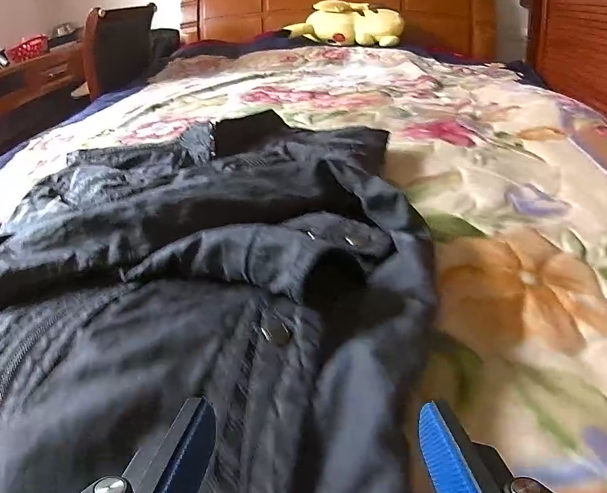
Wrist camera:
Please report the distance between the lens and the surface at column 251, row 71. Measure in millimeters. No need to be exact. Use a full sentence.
From the look of it, the surface at column 251, row 71 is 1314 mm from the camera.
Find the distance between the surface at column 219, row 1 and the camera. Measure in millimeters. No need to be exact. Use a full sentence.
Along the camera's viewing axis, the surface at column 219, row 1 is 1693 mm out.
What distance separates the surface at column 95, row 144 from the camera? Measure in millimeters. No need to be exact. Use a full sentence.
The distance from the camera to the surface at column 95, row 144 is 700 mm.
